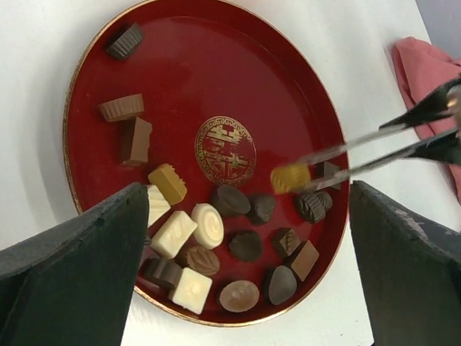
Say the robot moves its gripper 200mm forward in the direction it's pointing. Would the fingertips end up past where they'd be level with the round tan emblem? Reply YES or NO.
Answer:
YES
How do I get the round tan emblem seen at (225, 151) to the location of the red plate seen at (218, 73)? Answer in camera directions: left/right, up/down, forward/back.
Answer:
9mm to the left / 77mm up / 22mm forward
